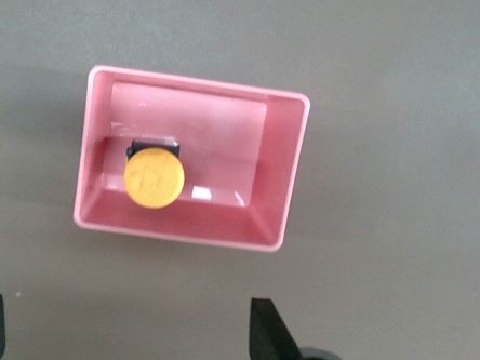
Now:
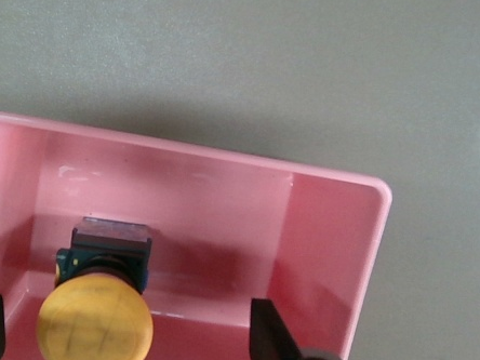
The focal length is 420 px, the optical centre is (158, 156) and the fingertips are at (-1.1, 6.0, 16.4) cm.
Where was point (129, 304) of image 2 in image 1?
[172, 160]
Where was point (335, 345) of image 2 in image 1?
[284, 193]
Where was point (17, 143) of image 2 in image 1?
[105, 85]
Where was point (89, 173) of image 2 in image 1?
[139, 111]
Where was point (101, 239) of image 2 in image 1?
[150, 142]
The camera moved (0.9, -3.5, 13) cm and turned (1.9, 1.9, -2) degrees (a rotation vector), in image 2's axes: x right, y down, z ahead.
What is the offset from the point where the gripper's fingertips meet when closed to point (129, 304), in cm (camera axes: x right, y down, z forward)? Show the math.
In image 1: (172, 160)
Lens distortion: small
With the camera's turn undone = (172, 160) rotated by (-1.9, -1.9, 2) degrees = (158, 174)
Disparity in y = 174 - 304 = -130 px
Pixels from centre = 174 - 156 = 18 px
Depth = (focal length · move down - pixels from centre · move ahead) / disparity = (420 · (-3.5) - 18 · 13) / (-130) = (-1470 - 234) / (-130) = -1704 / (-130) = 13.1 cm
Right of the camera = (x - centre x) · depth / focal length = (129 - 158) · 13.1 / 420 = -0.9 cm
Down from the camera = (y - centre y) · depth / focal length = (304 - 156) · 13.1 / 420 = 4.6 cm
Offset = (right, down, depth) - fingertips = (-0.9, 4.6, 13.1) - (-1.1, 6.0, 16.4) = (0.2, -1.4, -3.3) cm
Between the fingers? maybe
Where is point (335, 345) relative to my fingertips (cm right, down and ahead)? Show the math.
In image 1: (284, 193)
Lens distortion: small
With the camera's turn undone = (284, 193) rotated by (-1.9, -1.9, 2) degrees = (268, 211)
Disparity in y = 211 - 345 = -134 px
Pixels from centre = 211 - 156 = 55 px
Depth = (focal length · move down - pixels from centre · move ahead) / disparity = (420 · (-3.5) - 55 · 13) / (-134) = (-1470 - 715) / (-134) = -2185 / (-134) = 16.3 cm
Right of the camera = (x - centre x) · depth / focal length = (335 - 158) · 16.3 / 420 = 6.9 cm
Down from the camera = (y - centre y) · depth / focal length = (345 - 156) · 16.3 / 420 = 7.3 cm
Offset = (right, down, depth) - fingertips = (6.9, 7.3, 16.3) - (-1.1, 6.0, 16.4) = (8.0, 1.3, -0.1) cm
Between the fingers? no
